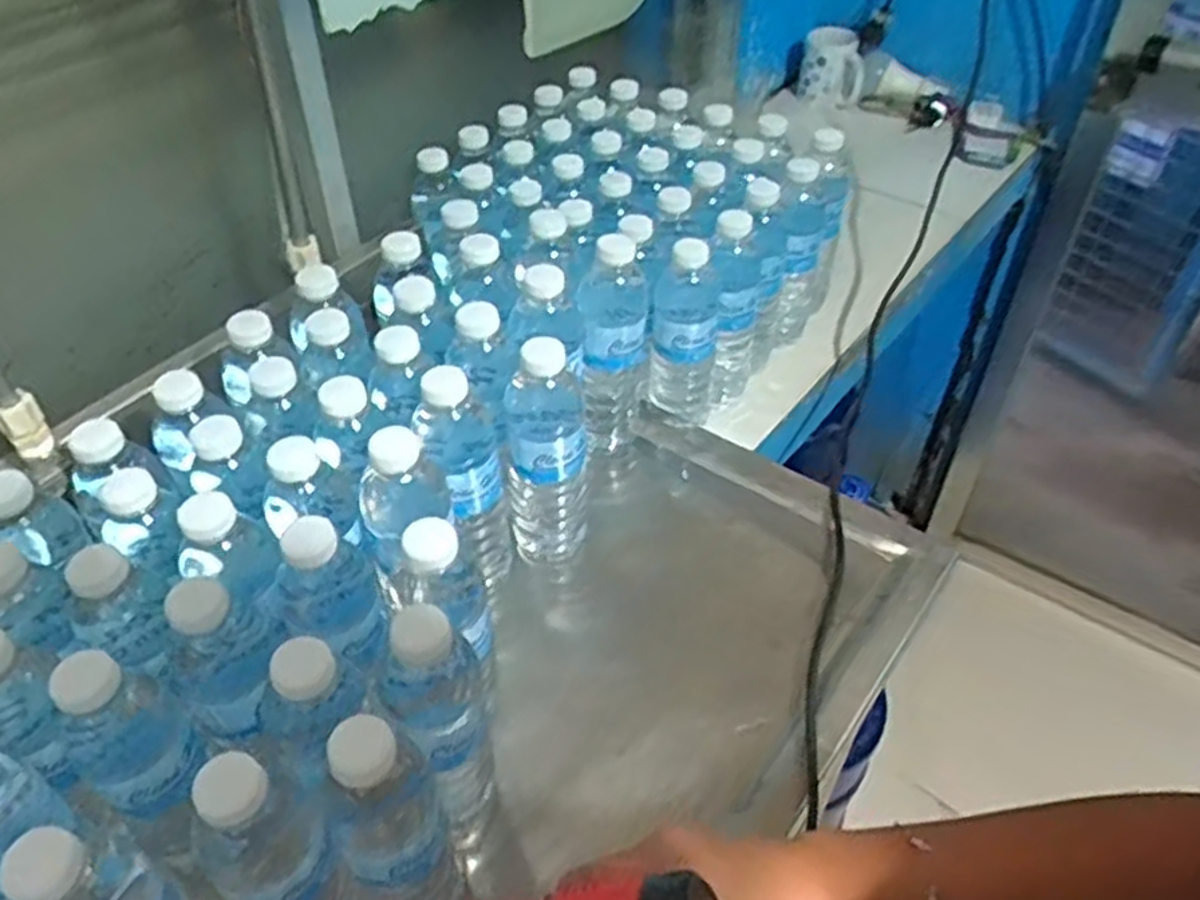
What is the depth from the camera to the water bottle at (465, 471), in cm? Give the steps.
Edge pixels: (422, 373), (510, 570)
Actual size parallel to the image plane ~ 16.1 cm
Apparent size = sqrt((510 - 422)**2 + (570 - 373)**2) = 216 px
Focal length ~ 890 px
Depth = focal length * actual size / apparent size = 890 * 16.1 / 216 = 66.3 cm
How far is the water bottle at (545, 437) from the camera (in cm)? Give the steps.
Edge pixels: (537, 336), (557, 565)
Actual size parallel to the image plane ~ 17.5 cm
Apparent size = sqrt((557 - 537)**2 + (565 - 336)**2) = 230 px
Depth = focal length * actual size / apparent size = 890 * 17.5 / 230 = 67.7 cm
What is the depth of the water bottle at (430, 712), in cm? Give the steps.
Edge pixels: (393, 613), (493, 810)
Actual size parallel to the image plane ~ 13.2 cm
Apparent size = sqrt((493 - 393)**2 + (810 - 613)**2) = 221 px
Depth = focal length * actual size / apparent size = 890 * 13.2 / 221 = 53.2 cm
